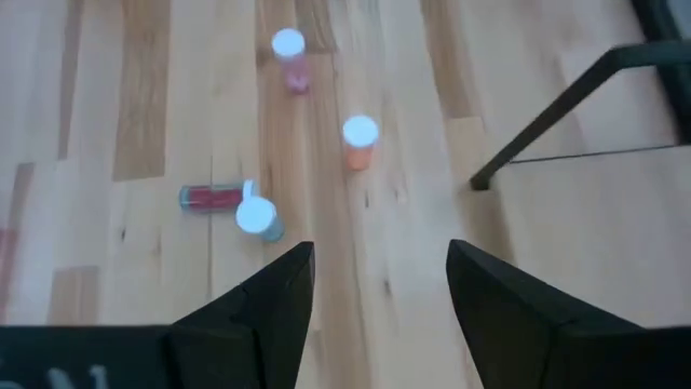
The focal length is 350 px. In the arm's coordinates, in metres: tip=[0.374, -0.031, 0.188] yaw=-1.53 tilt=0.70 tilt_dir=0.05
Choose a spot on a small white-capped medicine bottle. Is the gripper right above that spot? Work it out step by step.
Small white-capped medicine bottle: pixel (257, 219)
Spot straight below the gripper: (363, 296)
Gap right in the picture: about -0.075 m
Gap up in the picture: about 0.046 m
Picture right, in the arm's axes = (cos(yaw), sin(yaw)) = (cos(-1.53), sin(-1.53)) = (0.041, -0.999)
Picture up, in the arm's axes = (-sin(yaw), cos(yaw)) = (0.999, 0.041)
Move = gap right * picture right + gap up * picture up = -0.075 * (0.041, -0.999) + 0.046 * (0.999, 0.041) = (0.043, 0.077) m
Target = tip + move = (0.374, -0.031) + (0.043, 0.077) = (0.417, 0.046) m
Length of the move = sqrt(0.043^2 + 0.077^2) = 0.088 m
Lined up (within 0.02 m)? 0.088 >= 0.02, so no
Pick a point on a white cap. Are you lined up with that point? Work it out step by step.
White cap: pixel (361, 129)
Spot straight below the gripper: (363, 296)
Gap right in the picture: about -0.003 m
Gap up in the picture: about 0.116 m
Picture right, in the arm's axes = (cos(yaw), sin(yaw)) = (cos(-1.53), sin(-1.53)) = (0.041, -0.999)
Picture up, in the arm's axes = (-sin(yaw), cos(yaw)) = (0.999, 0.041)
Move = gap right * picture right + gap up * picture up = -0.003 * (0.041, -0.999) + 0.116 * (0.999, 0.041) = (0.116, 0.008) m
Target = tip + move = (0.374, -0.031) + (0.116, 0.008) = (0.490, -0.023) m
Length of the move = sqrt(0.116^2 + 0.008^2) = 0.116 m
Lined up (within 0.02 m)? 0.116 >= 0.02, so no
